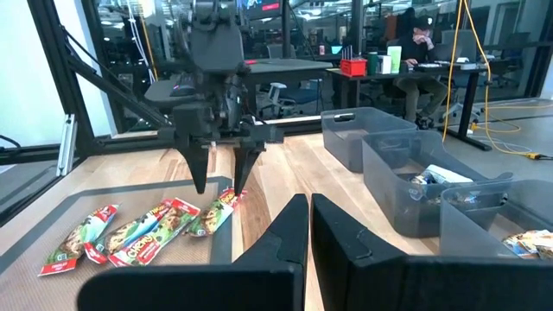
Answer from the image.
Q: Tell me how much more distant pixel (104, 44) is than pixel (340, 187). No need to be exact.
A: approx. 2.8 metres
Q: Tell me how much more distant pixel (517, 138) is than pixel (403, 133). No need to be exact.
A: approx. 2.5 metres
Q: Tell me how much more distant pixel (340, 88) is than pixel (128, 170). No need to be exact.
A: approx. 2.3 metres
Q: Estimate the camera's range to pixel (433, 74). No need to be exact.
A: approx. 2.6 metres
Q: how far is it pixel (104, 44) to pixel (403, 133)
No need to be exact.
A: approx. 3.9 metres
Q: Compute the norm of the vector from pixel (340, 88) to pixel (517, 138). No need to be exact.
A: approx. 2.0 metres
